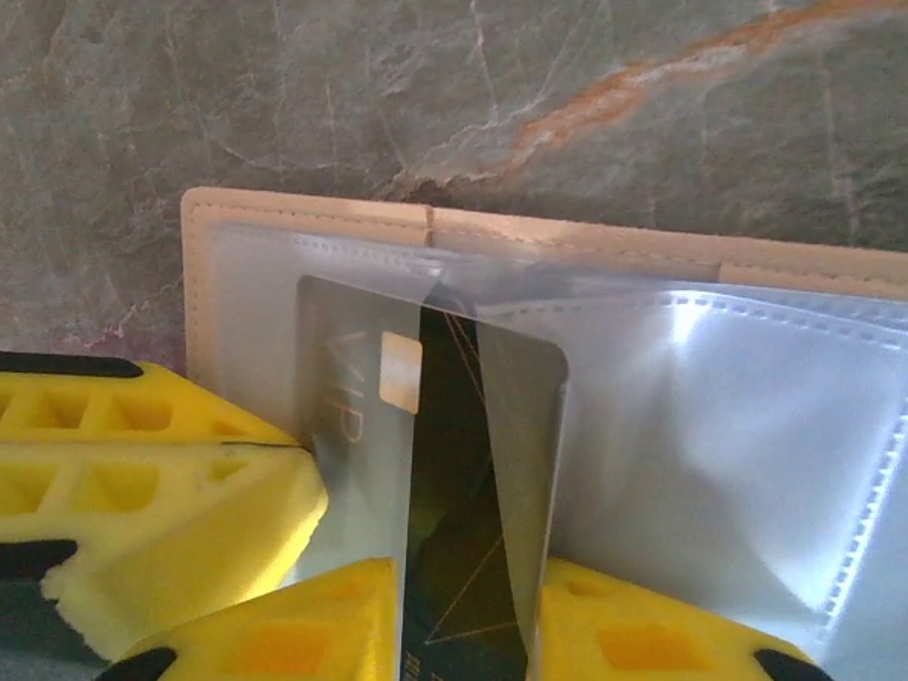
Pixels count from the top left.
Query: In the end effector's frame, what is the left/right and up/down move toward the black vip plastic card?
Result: 0.002 m to the right and 0.032 m up to line up with the black vip plastic card.
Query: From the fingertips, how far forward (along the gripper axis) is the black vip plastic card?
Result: 0.006 m from the fingertips.
